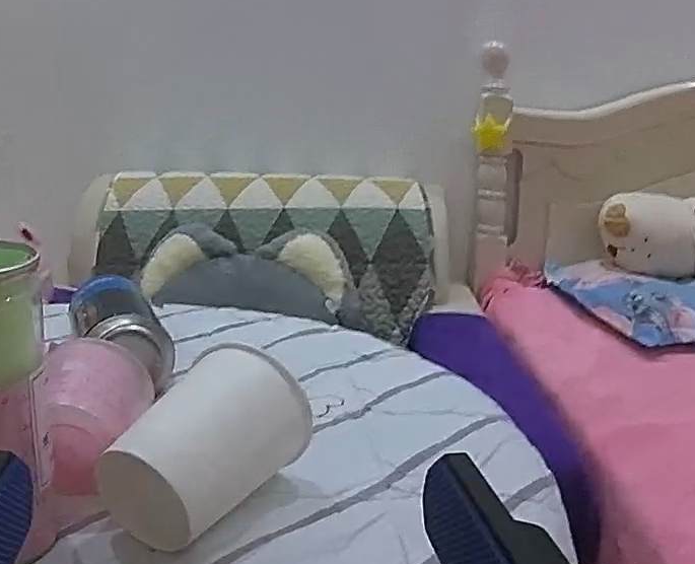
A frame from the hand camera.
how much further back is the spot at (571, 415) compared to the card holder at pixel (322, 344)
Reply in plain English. This photo doesn't show any card holder.
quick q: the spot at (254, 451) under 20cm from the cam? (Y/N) N.
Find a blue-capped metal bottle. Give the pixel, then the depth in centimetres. (126, 314), 38.8cm
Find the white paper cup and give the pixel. (204, 447)
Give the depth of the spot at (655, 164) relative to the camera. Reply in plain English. The spot at (655, 164) sits 132.4cm from the camera.
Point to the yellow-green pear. I don't see any yellow-green pear in this image.
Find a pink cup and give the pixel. (97, 407)
